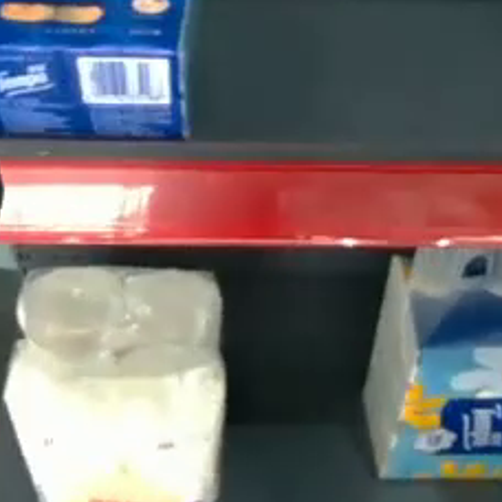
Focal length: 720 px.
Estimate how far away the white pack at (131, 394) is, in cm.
55.0
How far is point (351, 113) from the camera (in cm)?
36.2
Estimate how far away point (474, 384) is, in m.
0.57
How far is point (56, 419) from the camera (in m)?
0.56
